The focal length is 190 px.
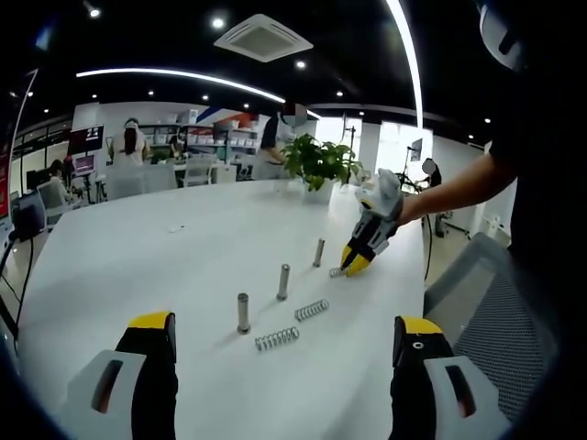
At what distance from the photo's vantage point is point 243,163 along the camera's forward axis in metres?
4.64

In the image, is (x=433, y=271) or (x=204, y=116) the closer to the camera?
(x=433, y=271)

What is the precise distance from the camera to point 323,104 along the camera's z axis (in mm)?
4713

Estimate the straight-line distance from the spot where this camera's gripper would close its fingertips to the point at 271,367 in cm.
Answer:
10.6

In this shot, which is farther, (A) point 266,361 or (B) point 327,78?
(B) point 327,78

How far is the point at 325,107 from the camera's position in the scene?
4.82 m

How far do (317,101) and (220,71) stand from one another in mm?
2800

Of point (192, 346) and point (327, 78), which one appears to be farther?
point (327, 78)

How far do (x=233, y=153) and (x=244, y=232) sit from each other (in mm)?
4904

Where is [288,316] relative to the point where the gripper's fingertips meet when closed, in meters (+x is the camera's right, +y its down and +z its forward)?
(-0.005, 0.063, 0.130)

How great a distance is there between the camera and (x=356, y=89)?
3.48 m

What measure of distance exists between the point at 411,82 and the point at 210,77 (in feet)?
13.39

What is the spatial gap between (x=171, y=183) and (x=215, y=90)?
16.203 feet

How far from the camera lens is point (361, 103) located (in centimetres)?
412.9

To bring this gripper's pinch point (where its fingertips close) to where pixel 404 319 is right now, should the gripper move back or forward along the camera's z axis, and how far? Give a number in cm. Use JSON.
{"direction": "back", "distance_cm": 2.5}

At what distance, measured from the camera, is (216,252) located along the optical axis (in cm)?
38.6

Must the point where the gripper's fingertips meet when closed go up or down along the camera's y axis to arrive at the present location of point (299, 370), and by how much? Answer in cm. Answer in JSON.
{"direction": "down", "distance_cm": 9.3}

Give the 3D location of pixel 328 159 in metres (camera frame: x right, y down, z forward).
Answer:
(0.180, -0.312, 0.841)

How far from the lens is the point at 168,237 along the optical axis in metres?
0.41

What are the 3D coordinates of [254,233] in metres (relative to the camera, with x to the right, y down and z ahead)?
(-0.092, 0.014, 0.505)

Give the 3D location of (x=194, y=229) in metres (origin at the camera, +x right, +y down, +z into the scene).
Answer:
(-0.255, 0.005, 0.480)

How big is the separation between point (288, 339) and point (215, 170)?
3205 millimetres

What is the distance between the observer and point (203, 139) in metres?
4.53

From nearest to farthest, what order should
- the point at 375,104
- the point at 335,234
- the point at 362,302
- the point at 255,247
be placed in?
the point at 362,302
the point at 255,247
the point at 335,234
the point at 375,104

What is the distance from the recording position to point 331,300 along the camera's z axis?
0.28 metres

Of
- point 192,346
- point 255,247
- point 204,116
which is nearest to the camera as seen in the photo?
point 192,346

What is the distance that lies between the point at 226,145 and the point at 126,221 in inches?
151.65
